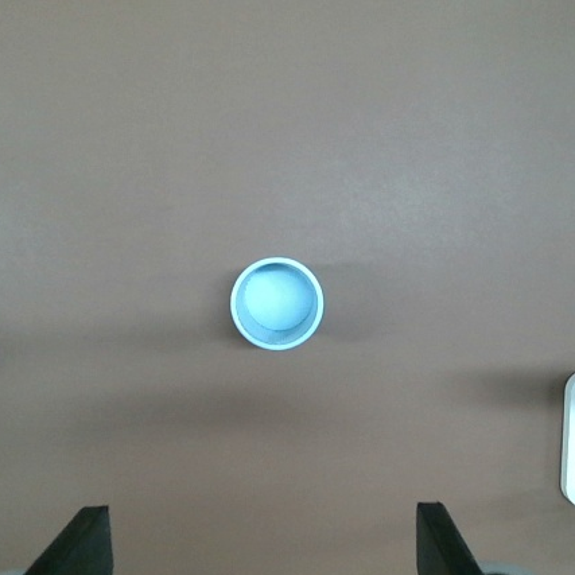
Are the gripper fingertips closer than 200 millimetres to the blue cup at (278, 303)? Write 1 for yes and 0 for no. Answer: 0
